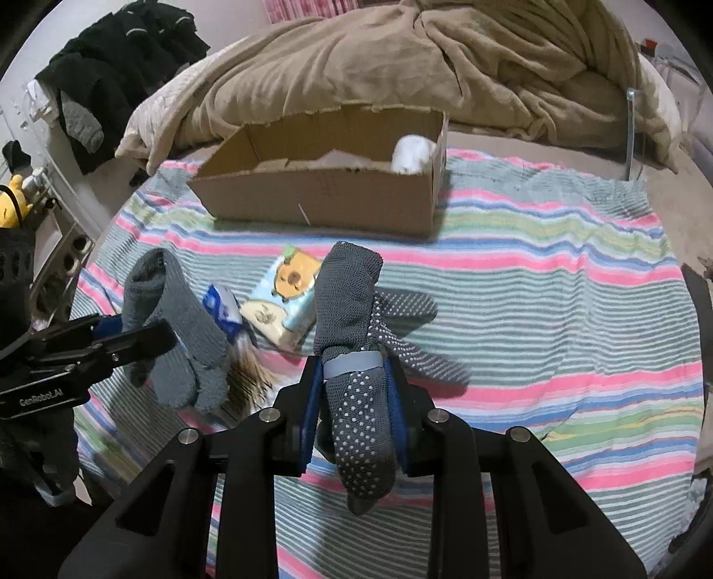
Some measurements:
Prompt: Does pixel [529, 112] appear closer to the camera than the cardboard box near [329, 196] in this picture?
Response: No.

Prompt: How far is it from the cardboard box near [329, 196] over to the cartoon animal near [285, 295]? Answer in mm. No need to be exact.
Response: 85

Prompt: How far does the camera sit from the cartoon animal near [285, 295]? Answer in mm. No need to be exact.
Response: 179

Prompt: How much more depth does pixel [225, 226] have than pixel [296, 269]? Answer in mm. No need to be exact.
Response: 104

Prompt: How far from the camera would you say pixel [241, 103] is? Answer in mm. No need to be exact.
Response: 440

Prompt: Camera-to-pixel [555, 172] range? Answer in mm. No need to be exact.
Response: 230

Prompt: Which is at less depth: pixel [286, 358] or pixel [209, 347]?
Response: pixel [209, 347]

